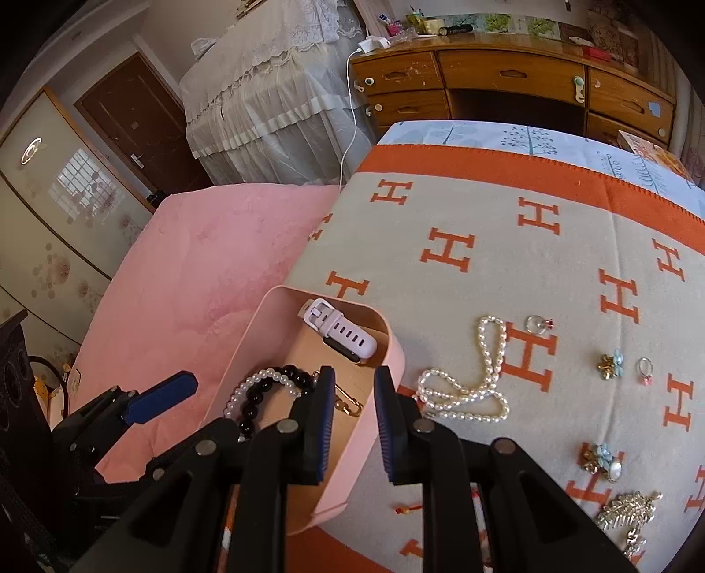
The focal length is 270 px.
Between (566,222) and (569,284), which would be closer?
(569,284)

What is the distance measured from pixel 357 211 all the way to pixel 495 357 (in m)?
0.227

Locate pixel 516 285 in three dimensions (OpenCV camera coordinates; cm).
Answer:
(13.7, -1.5, 19.7)

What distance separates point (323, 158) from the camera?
118.8cm

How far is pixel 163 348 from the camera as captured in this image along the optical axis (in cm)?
58.3

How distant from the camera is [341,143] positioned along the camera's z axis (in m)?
1.031

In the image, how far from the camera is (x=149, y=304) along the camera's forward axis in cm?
74.0

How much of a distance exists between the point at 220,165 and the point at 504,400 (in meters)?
2.140

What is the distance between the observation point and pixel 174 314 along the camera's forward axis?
0.629 meters

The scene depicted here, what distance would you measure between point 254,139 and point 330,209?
127.5 centimetres

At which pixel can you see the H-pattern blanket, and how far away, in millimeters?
[484,211], 244 millimeters

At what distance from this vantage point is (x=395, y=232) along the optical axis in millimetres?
274

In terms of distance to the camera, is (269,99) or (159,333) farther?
(269,99)

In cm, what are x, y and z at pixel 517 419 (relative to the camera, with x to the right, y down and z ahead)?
(11.4, 8.1, 15.0)

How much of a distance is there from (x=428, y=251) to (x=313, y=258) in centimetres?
12.8

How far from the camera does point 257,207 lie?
689 mm

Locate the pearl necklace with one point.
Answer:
(466, 396)

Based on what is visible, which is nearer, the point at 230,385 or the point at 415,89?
the point at 230,385

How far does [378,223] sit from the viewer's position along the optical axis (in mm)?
291
